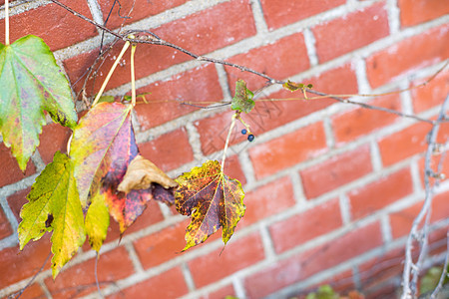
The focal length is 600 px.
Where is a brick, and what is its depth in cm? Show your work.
Position in the image: (274, 110)
Edge pixels: (201, 140), (354, 78)
Apparent size = sqrt((354 - 201)**2 + (140 - 78)**2) = 165 px
Actual size ~ 20.0 cm
Distance from the camera = focal length * actual size / apparent size = 600 * 20.0 / 165 = 72.7 cm
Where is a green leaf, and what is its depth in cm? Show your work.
Position in the image: (54, 211)
Edge pixels: (55, 153), (55, 276)
Apparent size = 276 - 153 = 123 px
Actual size ~ 11.6 cm
Distance from the camera = focal length * actual size / apparent size = 600 * 11.6 / 123 = 56.6 cm
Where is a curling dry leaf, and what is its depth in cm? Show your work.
Position in the image: (209, 202)
Edge pixels: (208, 161), (208, 237)
Apparent size = 237 - 161 = 76 px
Actual size ~ 7.3 cm
Distance from the camera = focal length * actual size / apparent size = 600 * 7.3 / 76 = 57.6 cm
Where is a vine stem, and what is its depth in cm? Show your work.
Position in the image: (111, 72)
Edge pixels: (93, 105), (128, 42)
Apparent size = sqrt((128 - 93)**2 + (105 - 42)**2) = 72 px
Actual size ~ 7.0 cm
Distance from the camera = focal length * actual size / apparent size = 600 * 7.0 / 72 = 58.3 cm
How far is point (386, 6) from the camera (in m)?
0.714
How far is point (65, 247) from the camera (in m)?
0.562
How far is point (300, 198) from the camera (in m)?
0.782
